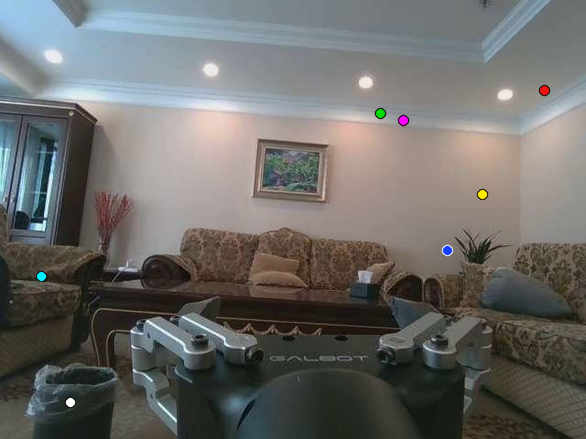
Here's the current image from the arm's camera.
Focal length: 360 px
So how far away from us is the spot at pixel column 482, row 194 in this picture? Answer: Estimated at 13.0 feet.
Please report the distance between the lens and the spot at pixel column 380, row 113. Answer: Somewhere near 13.1 feet.
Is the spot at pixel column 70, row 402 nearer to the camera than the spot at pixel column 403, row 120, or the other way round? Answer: Closer: the spot at pixel column 70, row 402
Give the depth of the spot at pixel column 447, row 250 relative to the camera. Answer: It's roughly 12.7 feet from the lens.
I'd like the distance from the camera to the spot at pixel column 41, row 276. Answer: Depth: 7.1 feet.
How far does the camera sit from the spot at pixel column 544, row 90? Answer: The camera is 11.3 feet from the spot at pixel column 544, row 90.
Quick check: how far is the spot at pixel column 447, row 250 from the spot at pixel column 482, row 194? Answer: 2.5 feet or so.
